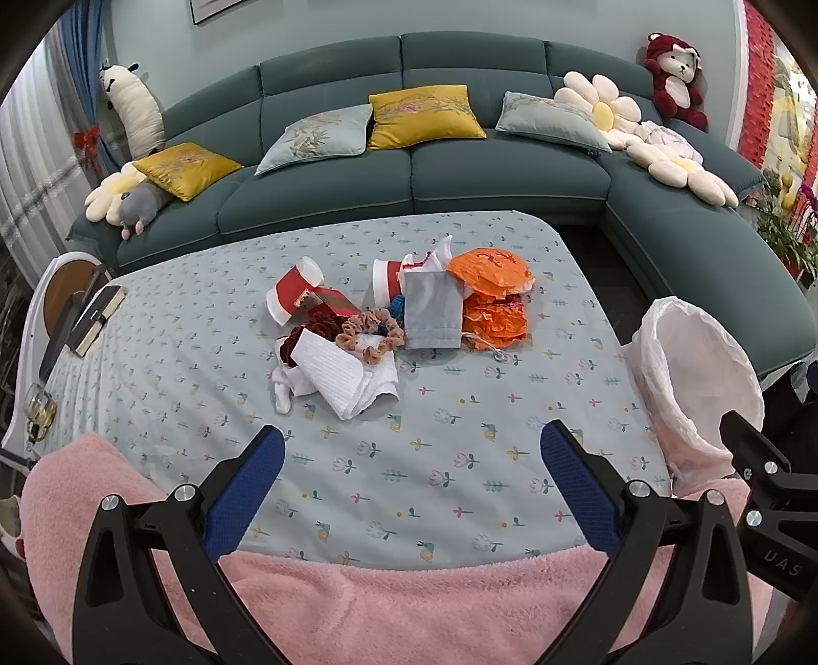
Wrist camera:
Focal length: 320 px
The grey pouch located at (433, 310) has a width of 3 in.
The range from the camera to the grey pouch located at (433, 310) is 15 in.
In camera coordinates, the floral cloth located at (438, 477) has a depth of 11 in.
